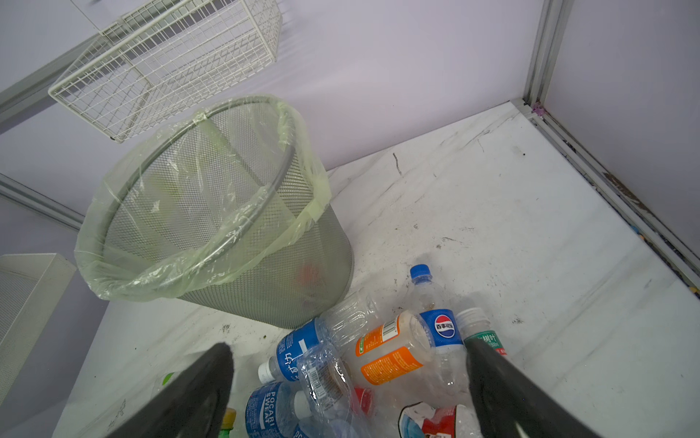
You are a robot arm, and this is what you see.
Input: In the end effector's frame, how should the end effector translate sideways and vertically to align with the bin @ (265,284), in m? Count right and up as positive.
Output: [-0.090, -0.110]
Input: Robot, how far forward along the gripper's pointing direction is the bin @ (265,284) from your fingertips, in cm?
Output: 15.8
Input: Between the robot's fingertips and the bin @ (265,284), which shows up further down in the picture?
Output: the robot's fingertips
